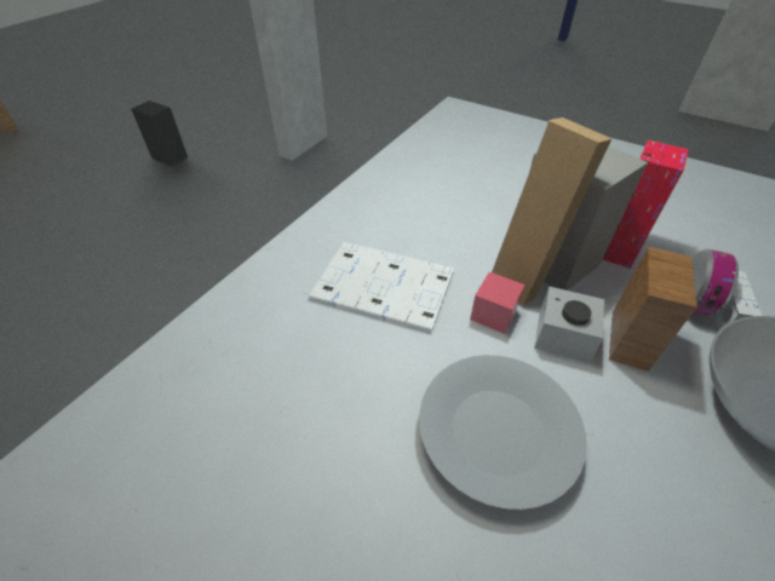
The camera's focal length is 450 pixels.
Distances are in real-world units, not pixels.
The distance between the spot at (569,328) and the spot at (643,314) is 7.8 centimetres.
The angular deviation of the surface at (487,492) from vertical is 61°.
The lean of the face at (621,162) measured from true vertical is 90°.
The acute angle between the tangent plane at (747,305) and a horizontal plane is 0°.
